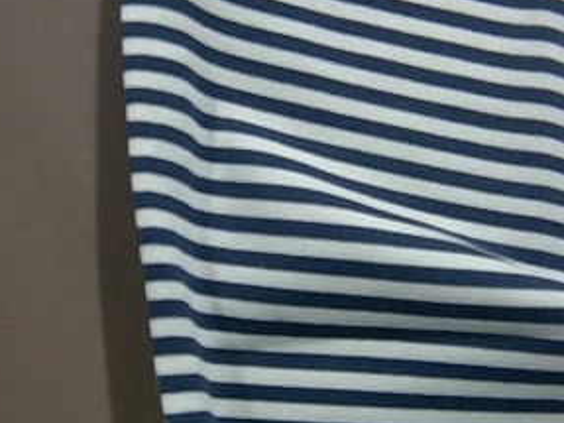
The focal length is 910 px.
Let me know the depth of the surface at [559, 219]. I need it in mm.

Approximately 191 mm

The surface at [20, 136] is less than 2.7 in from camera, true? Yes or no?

No

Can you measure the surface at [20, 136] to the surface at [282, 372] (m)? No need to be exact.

Approximately 0.07 m

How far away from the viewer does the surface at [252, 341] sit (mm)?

Approximately 171 mm

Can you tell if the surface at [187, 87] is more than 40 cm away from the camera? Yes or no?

No

